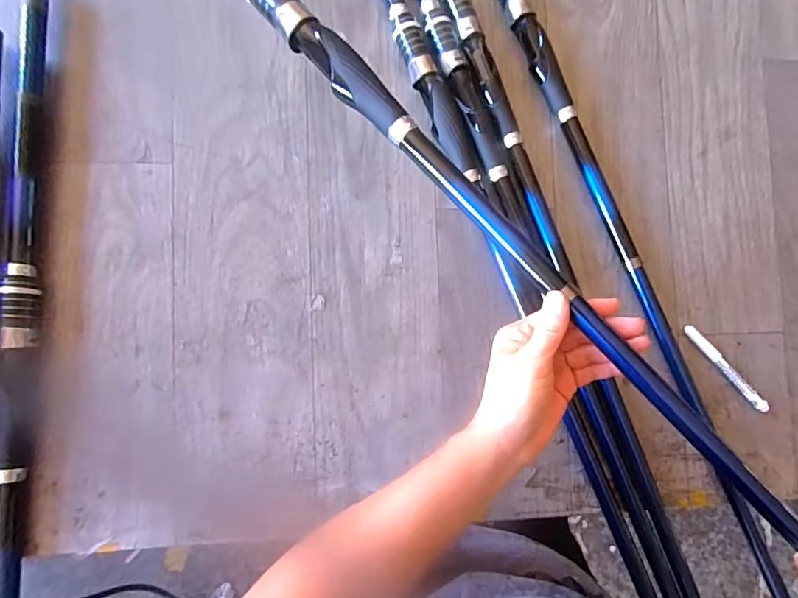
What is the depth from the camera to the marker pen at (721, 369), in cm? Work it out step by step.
Opposite edges: (684, 325), (767, 414)
Physical size across the line of sight ≈ 12.9 cm
Size in pixels = √((767 − 684)² + (414 − 325)²) = 122 px
Focal length ≈ 480 px
Distance from the camera = focal length × physical size / size in pixels = 480 × 12.9 / 122 = 50.8 cm
